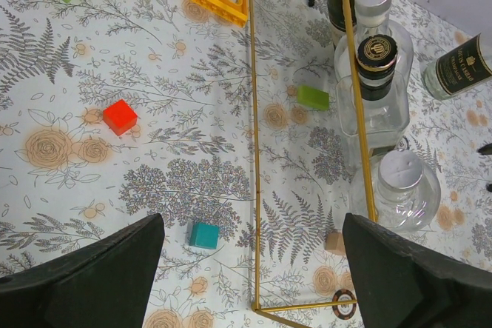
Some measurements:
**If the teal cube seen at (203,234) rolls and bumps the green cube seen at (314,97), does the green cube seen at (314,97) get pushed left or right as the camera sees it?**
right

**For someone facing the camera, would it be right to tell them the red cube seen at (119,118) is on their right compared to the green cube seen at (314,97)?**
yes

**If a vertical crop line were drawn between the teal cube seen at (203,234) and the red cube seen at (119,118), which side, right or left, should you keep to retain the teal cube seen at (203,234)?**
right

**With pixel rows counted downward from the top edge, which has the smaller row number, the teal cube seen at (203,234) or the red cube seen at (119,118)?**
the red cube

